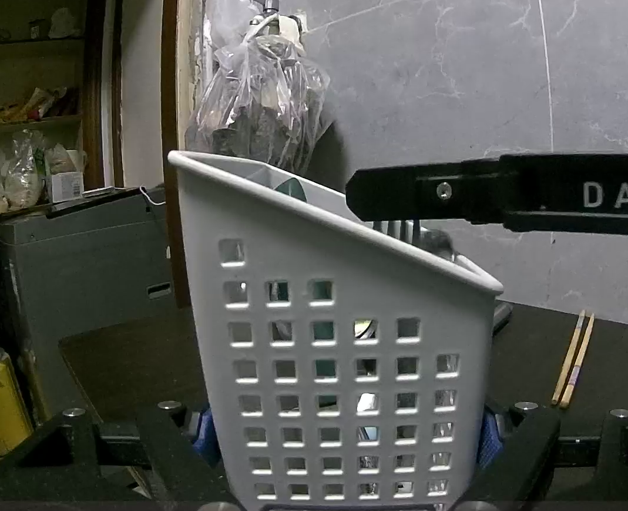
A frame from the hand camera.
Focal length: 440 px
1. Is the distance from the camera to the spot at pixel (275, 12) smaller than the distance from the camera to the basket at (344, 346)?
No.
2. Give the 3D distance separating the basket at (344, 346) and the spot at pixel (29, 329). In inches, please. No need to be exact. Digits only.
46
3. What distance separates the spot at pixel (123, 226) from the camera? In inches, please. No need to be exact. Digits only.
44
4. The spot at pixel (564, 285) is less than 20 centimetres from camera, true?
No.
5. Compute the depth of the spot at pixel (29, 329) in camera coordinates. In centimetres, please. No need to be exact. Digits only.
96
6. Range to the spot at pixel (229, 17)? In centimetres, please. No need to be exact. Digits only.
75
